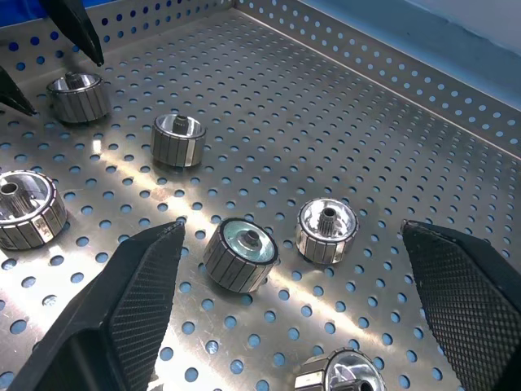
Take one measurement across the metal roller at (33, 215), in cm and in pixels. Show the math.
Actual span ≈ 4.2 cm
Opposite edges: (33, 172), (33, 247)
Span in pixels = 247 - 172 = 75 px
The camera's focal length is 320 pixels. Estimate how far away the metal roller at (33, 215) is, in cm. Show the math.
Depth = focal length * actual span / span in pixels = 320 * 4.2 / 75 = 17.9 cm
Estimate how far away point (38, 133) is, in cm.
23.7
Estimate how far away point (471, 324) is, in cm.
7.0
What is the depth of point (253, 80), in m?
0.36
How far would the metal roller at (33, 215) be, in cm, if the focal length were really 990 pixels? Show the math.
Depth = focal length * actual span / span in pixels = 990 * 4.2 / 75 = 55.4 cm
